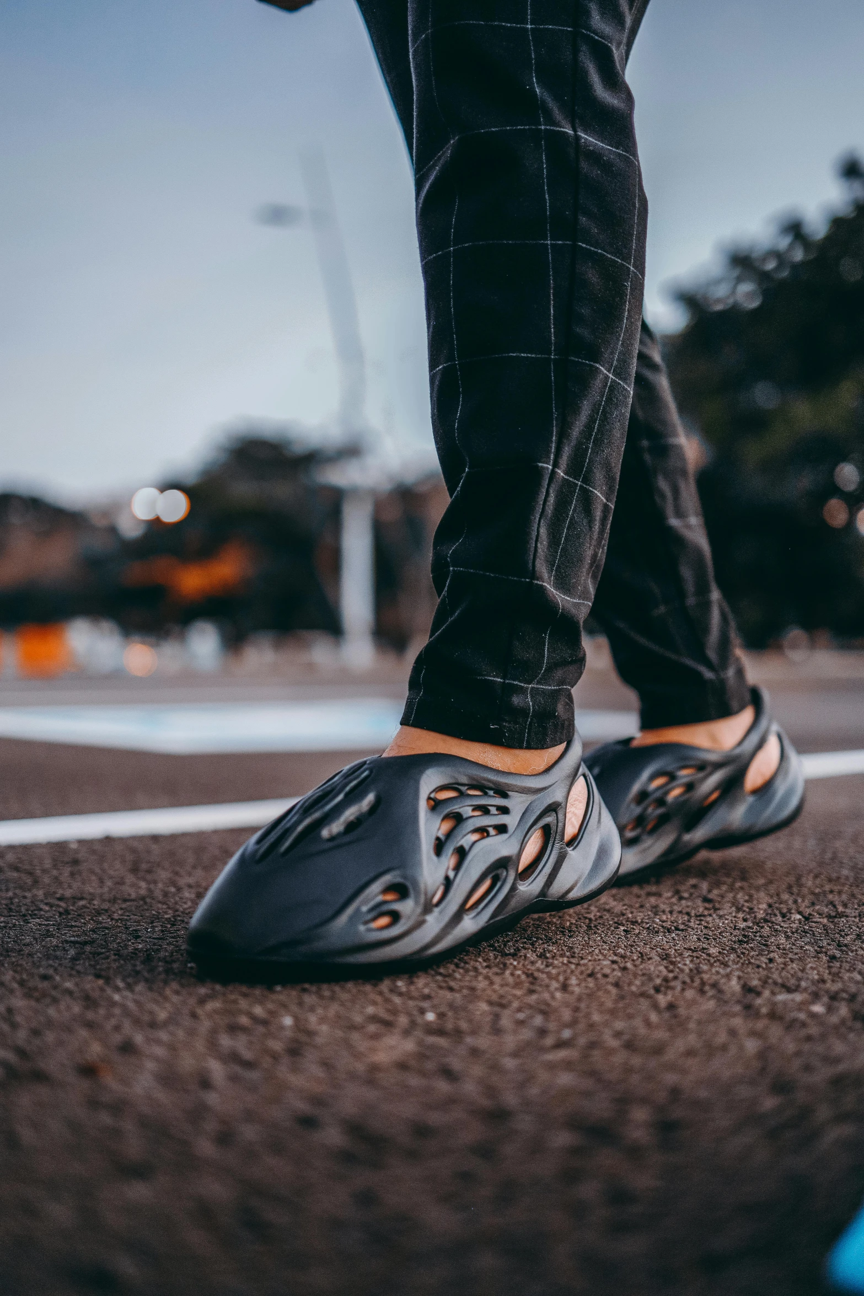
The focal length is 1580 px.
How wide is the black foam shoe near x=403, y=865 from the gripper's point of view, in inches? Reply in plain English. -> The black foam shoe near x=403, y=865 has a width of 4.9 in.
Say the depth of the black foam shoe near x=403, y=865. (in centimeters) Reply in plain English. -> From the lens, the black foam shoe near x=403, y=865 is about 94.5 cm away.
